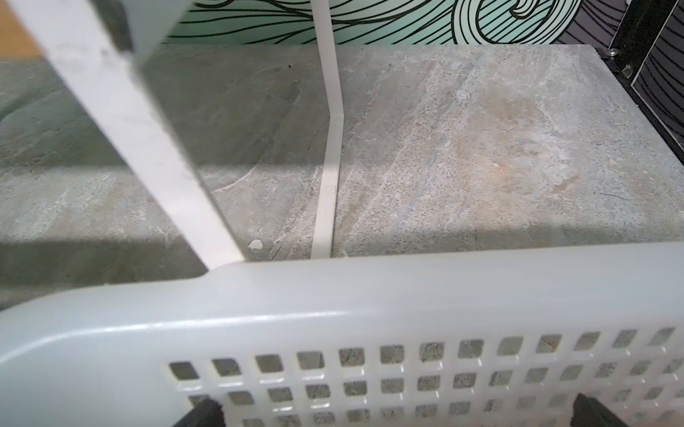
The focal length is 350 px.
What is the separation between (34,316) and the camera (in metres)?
0.087

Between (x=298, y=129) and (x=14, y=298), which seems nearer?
(x=14, y=298)

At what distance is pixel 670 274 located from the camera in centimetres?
7.6

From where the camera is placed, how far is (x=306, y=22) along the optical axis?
0.402m

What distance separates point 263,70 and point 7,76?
23.8 cm

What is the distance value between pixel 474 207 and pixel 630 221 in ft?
0.338

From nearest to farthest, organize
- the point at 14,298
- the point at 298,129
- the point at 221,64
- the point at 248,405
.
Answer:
the point at 248,405, the point at 14,298, the point at 298,129, the point at 221,64

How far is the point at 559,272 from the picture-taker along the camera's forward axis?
0.261 ft

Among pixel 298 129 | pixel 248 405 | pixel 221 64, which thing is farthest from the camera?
pixel 221 64

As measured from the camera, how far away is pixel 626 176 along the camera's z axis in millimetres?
232

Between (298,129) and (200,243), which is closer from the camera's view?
(200,243)

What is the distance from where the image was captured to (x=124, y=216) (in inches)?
10.06

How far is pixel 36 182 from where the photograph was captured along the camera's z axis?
28.6 centimetres

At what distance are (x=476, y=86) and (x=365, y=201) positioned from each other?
0.553 feet

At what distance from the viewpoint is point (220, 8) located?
406mm

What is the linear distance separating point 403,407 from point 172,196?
8.0 cm

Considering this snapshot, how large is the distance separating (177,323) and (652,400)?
138 millimetres

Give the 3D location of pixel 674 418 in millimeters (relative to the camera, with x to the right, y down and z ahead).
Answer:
(110, 64, 101)

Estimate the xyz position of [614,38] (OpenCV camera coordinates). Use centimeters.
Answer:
(31.9, -19.2, 37.0)

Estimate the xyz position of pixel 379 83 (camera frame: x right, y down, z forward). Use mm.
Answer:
(38, -115, 333)

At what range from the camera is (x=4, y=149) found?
1.031 ft

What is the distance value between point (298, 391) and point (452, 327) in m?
0.045

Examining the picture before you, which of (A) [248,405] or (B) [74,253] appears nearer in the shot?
(A) [248,405]
